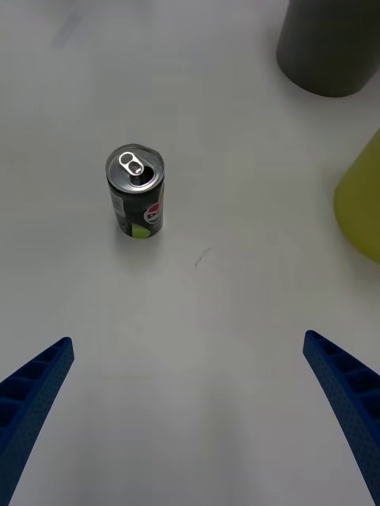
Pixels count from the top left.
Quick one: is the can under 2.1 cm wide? No
